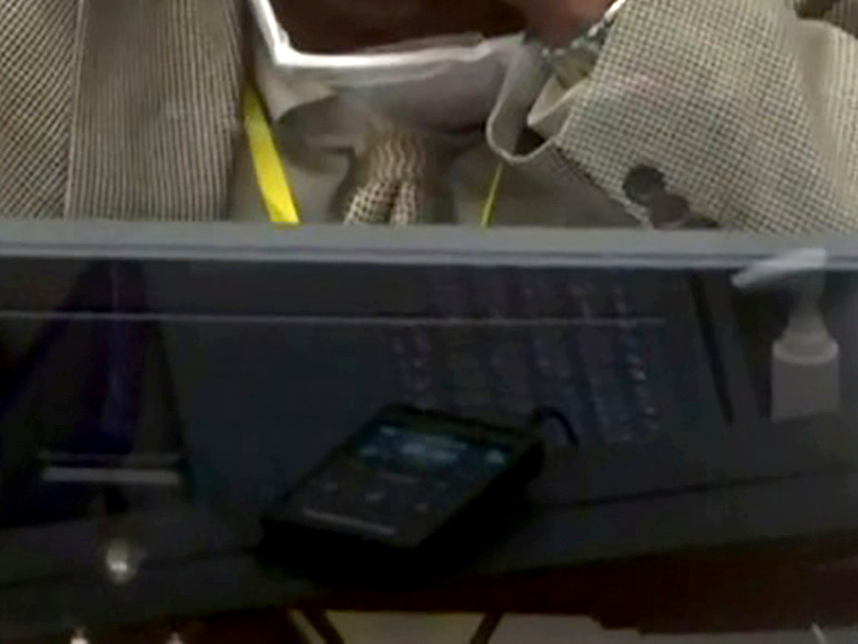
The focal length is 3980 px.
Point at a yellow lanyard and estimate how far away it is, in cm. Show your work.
Location: (279, 181)
Opposite edges: (250, 154), (491, 212)
Size in pixels = √((491 − 250)² + (212 − 154)²) = 248 px
Actual size ≈ 10.6 cm
Distance from the camera = focal length × actual size ÷ size in pixels = 3980 × 10.6 ÷ 248 = 170.1 cm
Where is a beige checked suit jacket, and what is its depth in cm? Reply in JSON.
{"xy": [128, 26], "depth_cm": 170.4}
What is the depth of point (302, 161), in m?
1.691
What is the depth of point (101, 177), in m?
1.687
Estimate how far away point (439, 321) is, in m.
1.202
